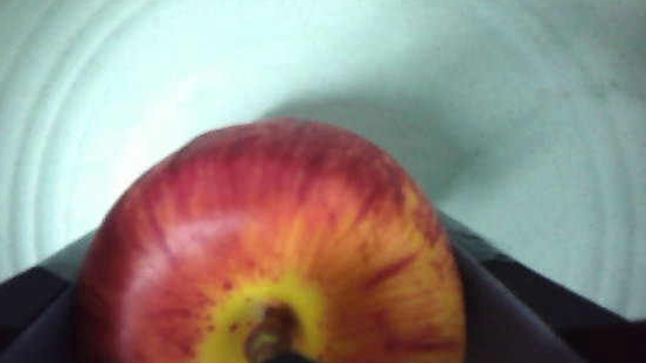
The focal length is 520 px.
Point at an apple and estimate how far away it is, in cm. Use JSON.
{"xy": [272, 259], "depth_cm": 7.8}
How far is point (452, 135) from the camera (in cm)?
14.3
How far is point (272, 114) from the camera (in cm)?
14.4
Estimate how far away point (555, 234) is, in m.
0.140
